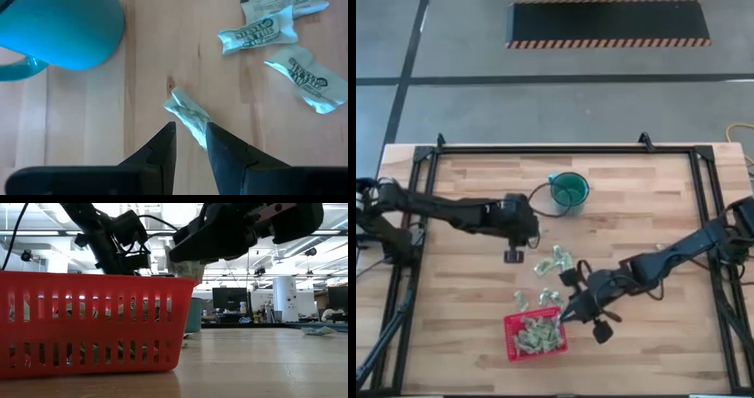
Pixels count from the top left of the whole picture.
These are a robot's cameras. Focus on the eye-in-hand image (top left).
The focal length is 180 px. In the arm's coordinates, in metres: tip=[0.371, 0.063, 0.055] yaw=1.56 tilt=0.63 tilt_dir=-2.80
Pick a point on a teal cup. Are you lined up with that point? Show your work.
Teal cup: pixel (60, 24)
Where the gripper would land if lowered straight down: (199, 132)
Error right in the image ≈ -0.084 m
Error up in the image ≈ 0.070 m
Image right, in the arm's axes = (cos(yaw), sin(yaw)) = (cos(1.56), sin(1.56)) = (0.011, 1.000)
Image up, in the arm's axes = (-sin(yaw), cos(yaw)) = (-1.000, 0.011)
Move = error right × image right + error up × image up = -0.084 × (0.011, 1.000) + 0.070 × (-1.000, 0.011) = (-0.071, -0.083) m
Goal = tip + move = (0.371, 0.063) + (-0.071, -0.083) = (0.300, -0.020) m
Distance to move = √((-0.071)² + (-0.083)²) = 0.109 m
Lined up (within 0.02 m)? 0.109 ≥ 0.02, so no
